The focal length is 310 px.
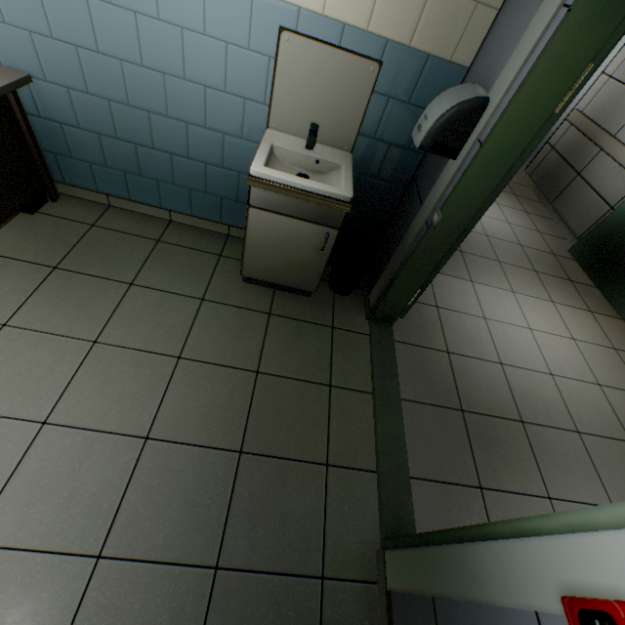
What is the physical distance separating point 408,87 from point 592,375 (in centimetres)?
294

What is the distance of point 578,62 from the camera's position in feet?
4.08

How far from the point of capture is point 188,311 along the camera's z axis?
222 centimetres

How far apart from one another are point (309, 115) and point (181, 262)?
55.8 inches

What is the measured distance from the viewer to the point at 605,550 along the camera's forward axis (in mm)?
670

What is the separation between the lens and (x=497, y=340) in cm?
284

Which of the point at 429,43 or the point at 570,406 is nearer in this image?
the point at 429,43

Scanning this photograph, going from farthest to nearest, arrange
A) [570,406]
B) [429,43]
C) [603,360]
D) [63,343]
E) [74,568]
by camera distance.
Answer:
1. [603,360]
2. [570,406]
3. [63,343]
4. [429,43]
5. [74,568]

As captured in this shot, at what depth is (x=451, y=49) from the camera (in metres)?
1.74

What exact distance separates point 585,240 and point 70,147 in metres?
5.60

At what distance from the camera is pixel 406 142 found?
212cm

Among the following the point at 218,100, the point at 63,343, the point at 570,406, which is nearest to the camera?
the point at 63,343

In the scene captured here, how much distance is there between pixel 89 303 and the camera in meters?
2.06

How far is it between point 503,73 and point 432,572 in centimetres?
212

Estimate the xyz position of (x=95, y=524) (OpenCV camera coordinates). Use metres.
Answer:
(-0.98, 0.96, 1.41)

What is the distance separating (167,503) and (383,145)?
8.12ft

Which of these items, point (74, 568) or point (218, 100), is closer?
point (74, 568)

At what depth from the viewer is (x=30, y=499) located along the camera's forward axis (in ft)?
4.61

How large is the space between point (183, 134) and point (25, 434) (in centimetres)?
203

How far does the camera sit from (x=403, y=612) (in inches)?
51.6

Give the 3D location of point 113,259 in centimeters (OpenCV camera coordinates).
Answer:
(-148, -40, 233)

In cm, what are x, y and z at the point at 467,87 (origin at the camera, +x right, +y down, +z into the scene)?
(78, -114, 158)

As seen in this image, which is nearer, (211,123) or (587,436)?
(211,123)
